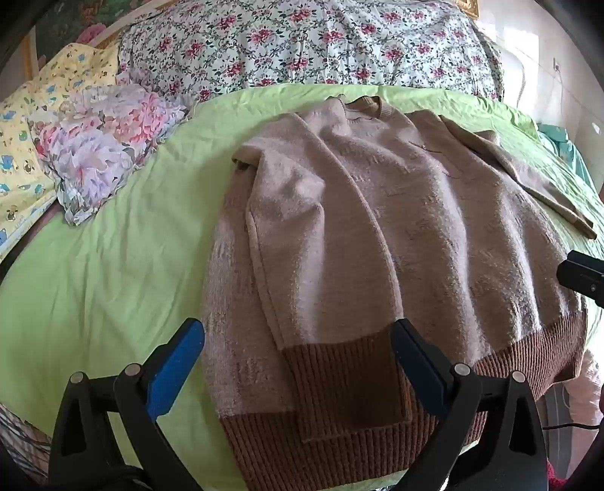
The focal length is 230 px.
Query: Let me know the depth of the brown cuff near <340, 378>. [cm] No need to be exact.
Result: It's 14 cm away.
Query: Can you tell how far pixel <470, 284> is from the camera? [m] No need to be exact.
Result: Pixel <470, 284> sits about 0.18 m away.
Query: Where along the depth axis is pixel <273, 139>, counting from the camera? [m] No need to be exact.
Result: Roughly 0.32 m from the viewpoint.
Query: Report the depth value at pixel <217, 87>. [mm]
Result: It's roughly 487 mm from the lens.
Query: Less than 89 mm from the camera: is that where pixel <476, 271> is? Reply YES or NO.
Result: NO
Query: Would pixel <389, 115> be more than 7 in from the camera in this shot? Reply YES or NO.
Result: YES
